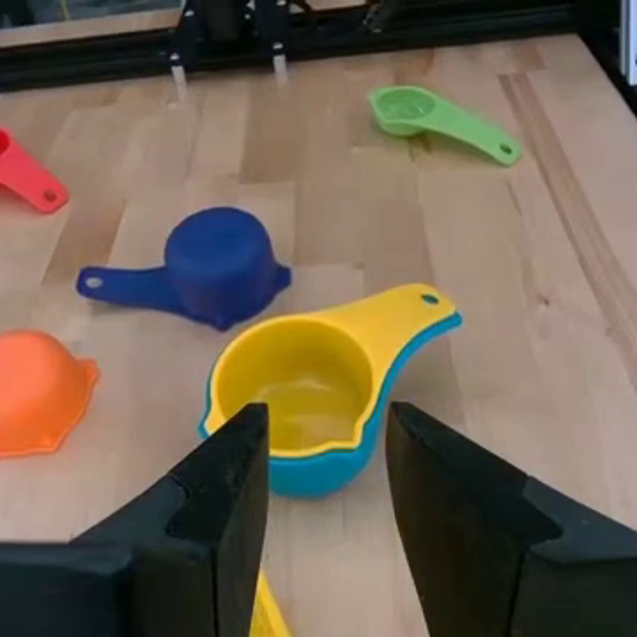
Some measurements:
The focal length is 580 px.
(1) Horizontally speaking, is the dark blue cup at (222, 276) right of the tool tip?
Options: No | Yes
Solution: No
(2) What lateral and vertical jog brings the TCP onto the line toward the small green plastic measuring cup at (414, 112)?
Options: 10.8 cm left / 6.0 cm down | 10.8 cm right / 6.0 cm up | 10.8 cm left / 6.0 cm up | 10.8 cm right / 6.0 cm down
Solution: 10.8 cm right / 6.0 cm up
(3) What is the fingertip distance to the orange cup at (25, 383)?
Options: 37.7 cm | 25.5 cm | 82.5 cm | 55.8 cm
Solution: 25.5 cm
